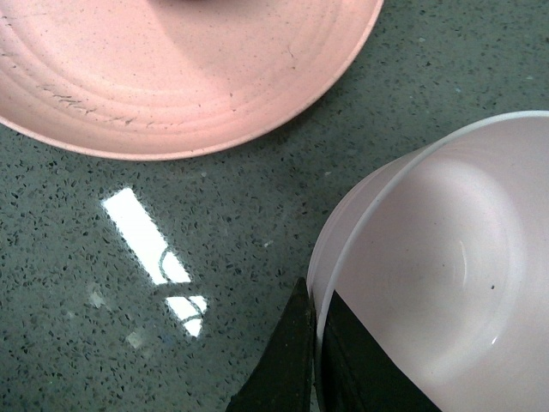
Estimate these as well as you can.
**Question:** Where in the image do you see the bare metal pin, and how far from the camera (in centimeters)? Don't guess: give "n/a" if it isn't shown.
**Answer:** n/a

**Question:** Find a small pale pink bowl and give the pixel. Don't guess: give "n/a" if it isn't shown.
**Answer:** (446,283)

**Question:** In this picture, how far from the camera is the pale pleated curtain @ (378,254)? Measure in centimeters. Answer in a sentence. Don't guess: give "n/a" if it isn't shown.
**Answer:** n/a

**Question:** Do you have the wide salmon-pink plate in sight? (Y/N)
**Answer:** Y

**Question:** need distance the surface at (298,233) to the surface at (134,138)
Measure in centimeters. Answer in a sentence.
**Answer:** distance from the surface at (298,233) to the surface at (134,138) is roughly 9.0cm

**Question:** I want to know how far the surface at (479,177) is from the camera. Measure in centimeters. Answer in a sentence.
**Answer:** Along the camera's viewing axis, the surface at (479,177) is 13.5cm out.

